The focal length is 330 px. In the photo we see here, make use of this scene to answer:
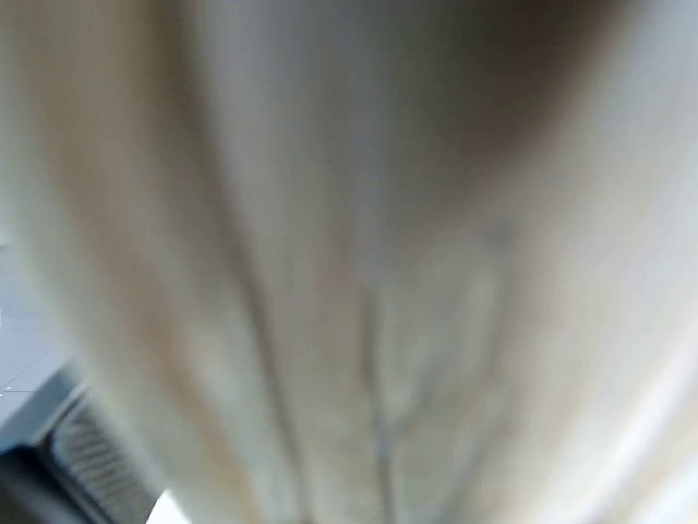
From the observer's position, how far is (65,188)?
0.104 m

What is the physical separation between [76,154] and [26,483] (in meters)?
0.090

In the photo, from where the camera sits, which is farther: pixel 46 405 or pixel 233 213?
pixel 233 213

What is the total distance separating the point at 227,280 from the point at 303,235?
1.22 inches

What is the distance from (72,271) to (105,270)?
0.010 metres

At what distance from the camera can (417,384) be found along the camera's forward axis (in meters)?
0.119

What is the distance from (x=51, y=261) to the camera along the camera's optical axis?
109 millimetres

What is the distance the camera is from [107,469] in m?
0.079

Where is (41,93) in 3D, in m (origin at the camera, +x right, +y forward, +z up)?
(-0.095, 0.096, 0.054)

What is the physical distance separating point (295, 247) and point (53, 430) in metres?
0.071

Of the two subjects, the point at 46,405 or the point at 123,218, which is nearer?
the point at 46,405

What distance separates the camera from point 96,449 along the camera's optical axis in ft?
0.251

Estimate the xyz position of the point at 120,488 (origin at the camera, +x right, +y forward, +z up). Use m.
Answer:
(-0.062, 0.084, -0.054)

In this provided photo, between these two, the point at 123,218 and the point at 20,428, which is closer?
the point at 20,428

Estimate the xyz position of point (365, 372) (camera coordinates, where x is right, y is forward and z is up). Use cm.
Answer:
(0.1, 11.9, -3.4)

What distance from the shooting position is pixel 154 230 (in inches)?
4.29

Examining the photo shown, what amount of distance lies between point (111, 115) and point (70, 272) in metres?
0.053

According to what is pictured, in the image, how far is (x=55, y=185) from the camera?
0.340 feet

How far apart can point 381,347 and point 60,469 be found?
8.5cm

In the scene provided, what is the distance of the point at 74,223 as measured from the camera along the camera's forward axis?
0.106 meters

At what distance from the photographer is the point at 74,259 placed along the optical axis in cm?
10.9
